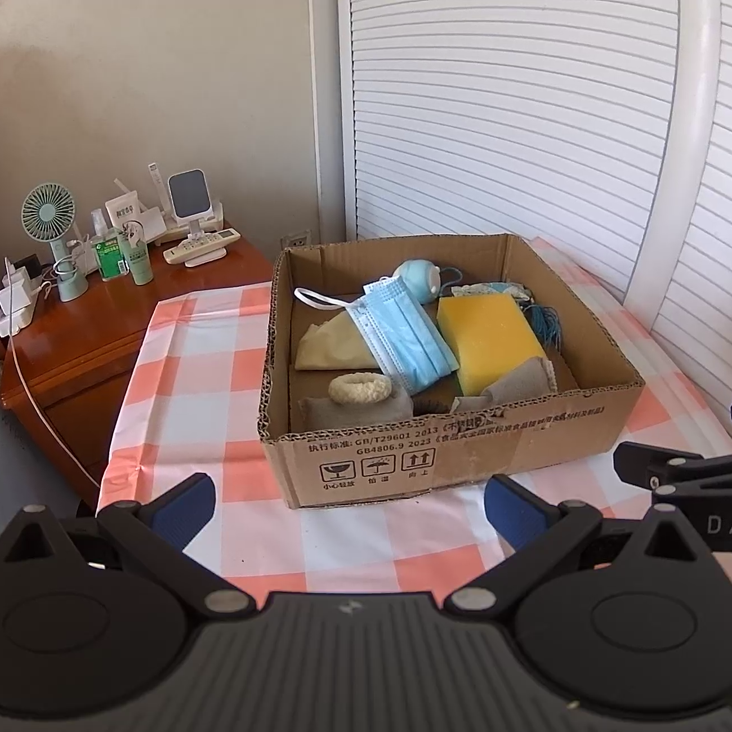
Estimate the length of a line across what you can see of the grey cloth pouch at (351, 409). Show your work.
True size: about 7.7 cm
Edge pixels: (302, 416), (411, 401)
Apparent size = sqrt((411 - 302)^2 + (416 - 401)^2) = 110 px
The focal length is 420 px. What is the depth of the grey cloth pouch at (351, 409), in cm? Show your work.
Distance from the camera = focal length * true size / apparent size = 420 * 7.7 / 110 = 29.4 cm
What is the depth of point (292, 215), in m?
0.99
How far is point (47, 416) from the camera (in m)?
0.49
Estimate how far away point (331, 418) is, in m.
0.29
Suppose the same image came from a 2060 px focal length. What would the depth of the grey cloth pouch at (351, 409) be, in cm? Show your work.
Distance from the camera = focal length * true size / apparent size = 2060 * 7.7 / 110 = 144.2 cm
